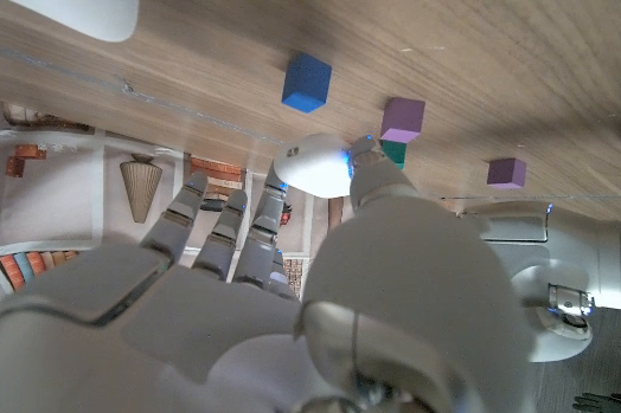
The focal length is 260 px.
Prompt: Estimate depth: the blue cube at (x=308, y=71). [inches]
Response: Roughly 7.3 in

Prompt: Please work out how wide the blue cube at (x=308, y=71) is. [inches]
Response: Roughly 1.2 in

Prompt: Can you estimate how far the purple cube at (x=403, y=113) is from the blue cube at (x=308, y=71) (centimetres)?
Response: Roughly 9.0 cm

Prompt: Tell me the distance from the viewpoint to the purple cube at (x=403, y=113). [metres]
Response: Roughly 0.218 m

